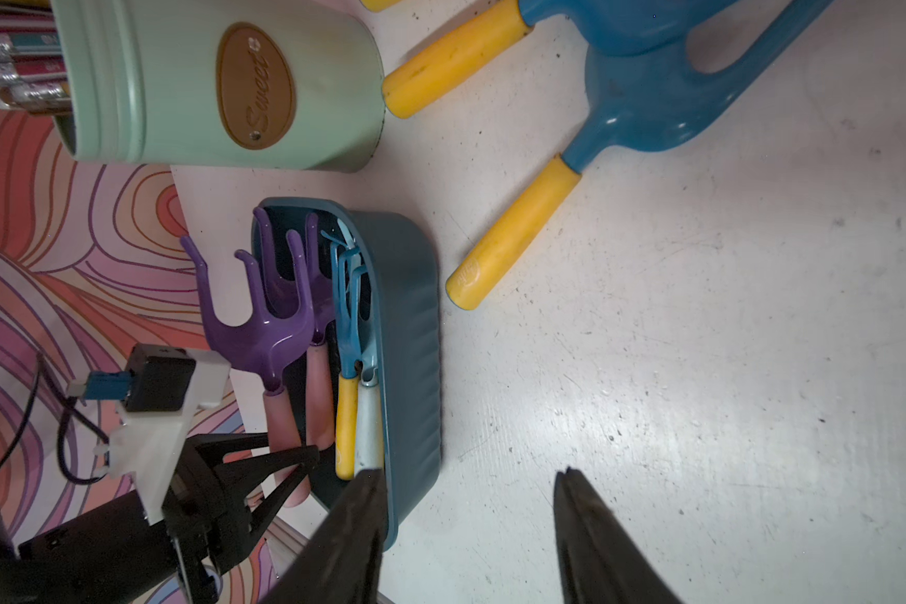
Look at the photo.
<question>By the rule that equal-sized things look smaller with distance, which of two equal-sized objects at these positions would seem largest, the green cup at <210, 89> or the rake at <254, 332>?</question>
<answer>the green cup</answer>
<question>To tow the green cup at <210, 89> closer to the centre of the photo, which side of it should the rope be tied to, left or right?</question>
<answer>right</answer>
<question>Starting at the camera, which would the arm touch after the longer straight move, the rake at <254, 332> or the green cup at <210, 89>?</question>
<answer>the rake</answer>
